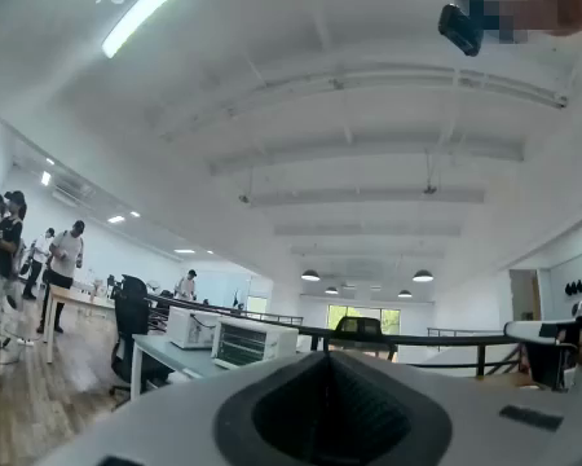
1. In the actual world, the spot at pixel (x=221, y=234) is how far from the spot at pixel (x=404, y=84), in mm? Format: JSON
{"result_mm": 4146}
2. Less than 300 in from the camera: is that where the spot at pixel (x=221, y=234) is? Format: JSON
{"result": true}
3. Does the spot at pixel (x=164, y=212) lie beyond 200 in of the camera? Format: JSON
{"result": false}
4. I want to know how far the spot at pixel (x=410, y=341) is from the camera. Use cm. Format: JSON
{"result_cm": 109.6}
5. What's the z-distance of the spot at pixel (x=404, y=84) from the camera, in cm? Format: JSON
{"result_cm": 163.1}
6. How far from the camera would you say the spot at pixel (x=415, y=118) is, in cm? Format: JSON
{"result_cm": 214.2}
